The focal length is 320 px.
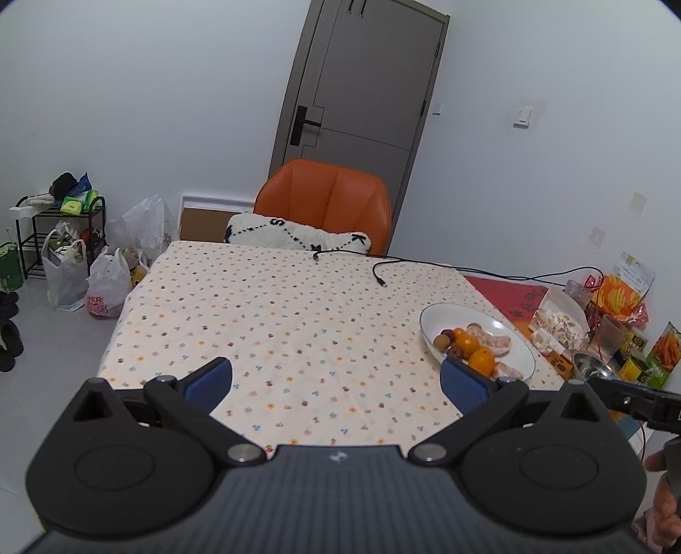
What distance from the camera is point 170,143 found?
1440 mm

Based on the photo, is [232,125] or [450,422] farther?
[232,125]

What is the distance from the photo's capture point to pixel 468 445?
0.201 feet

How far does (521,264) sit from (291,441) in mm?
1150

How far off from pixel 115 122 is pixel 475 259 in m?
2.025

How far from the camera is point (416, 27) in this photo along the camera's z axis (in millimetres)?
1433

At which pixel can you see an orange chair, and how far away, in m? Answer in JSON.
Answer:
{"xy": [328, 205], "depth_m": 1.093}

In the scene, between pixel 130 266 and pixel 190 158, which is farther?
pixel 190 158

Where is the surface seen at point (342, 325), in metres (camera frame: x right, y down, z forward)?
(0.005, 0.059, 0.464)

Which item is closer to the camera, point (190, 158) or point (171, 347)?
point (171, 347)

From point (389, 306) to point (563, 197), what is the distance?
875 millimetres

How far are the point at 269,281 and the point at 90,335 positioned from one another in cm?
126.9

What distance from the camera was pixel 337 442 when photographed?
0.921ft

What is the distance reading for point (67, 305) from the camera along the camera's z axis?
1.221 meters

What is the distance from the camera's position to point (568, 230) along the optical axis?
34.89 inches

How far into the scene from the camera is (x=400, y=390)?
14.45 inches

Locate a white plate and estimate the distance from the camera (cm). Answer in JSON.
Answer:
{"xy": [434, 318], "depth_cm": 49.6}

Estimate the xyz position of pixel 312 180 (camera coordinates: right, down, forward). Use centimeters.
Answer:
(-9.3, -36.6, 106.5)

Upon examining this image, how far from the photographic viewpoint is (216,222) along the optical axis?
1.634 metres
